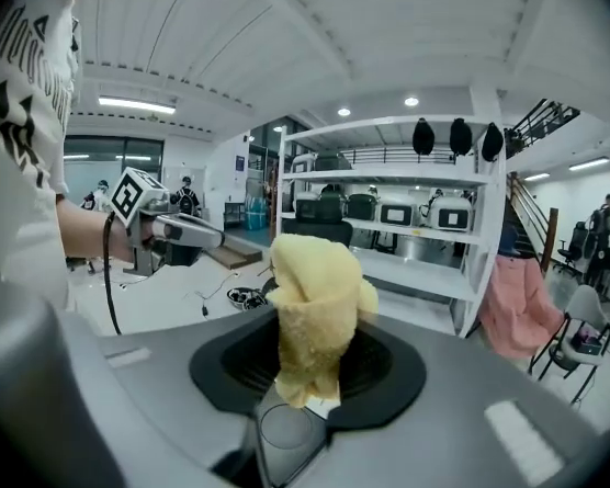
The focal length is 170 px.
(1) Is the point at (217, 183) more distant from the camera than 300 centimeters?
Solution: yep
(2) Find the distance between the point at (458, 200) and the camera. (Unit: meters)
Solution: That's 0.945 meters.
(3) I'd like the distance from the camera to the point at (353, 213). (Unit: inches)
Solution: 59.7 inches or so.
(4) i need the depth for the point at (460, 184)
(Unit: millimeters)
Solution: The point at (460, 184) sits about 979 millimeters away.
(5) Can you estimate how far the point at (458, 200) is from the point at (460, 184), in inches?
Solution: approx 7.2 inches
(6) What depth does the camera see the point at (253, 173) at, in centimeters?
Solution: 512.6 centimeters or so.
